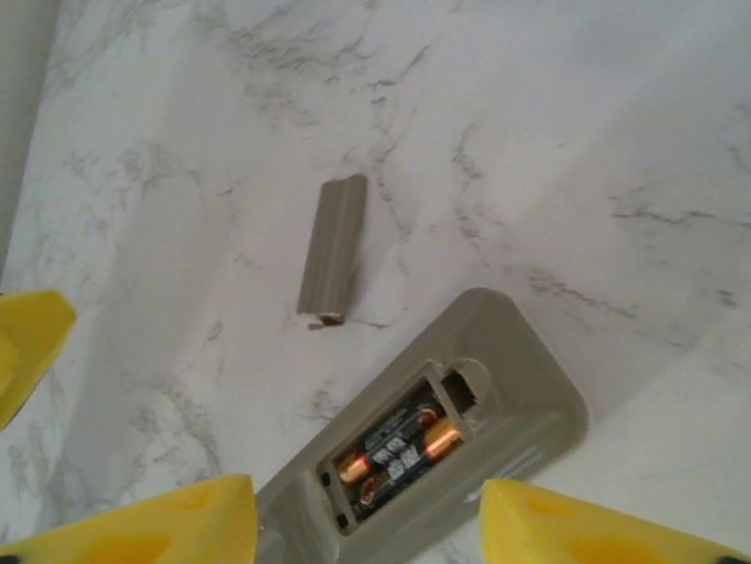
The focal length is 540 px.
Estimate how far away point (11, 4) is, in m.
0.61
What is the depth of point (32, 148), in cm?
58.8
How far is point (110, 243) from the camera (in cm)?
38.0
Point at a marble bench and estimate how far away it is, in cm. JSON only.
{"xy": [586, 124], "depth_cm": 14.8}
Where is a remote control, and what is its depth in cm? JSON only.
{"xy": [517, 373], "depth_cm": 13.1}
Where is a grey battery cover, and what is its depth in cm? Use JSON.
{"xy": [334, 248], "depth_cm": 20.2}
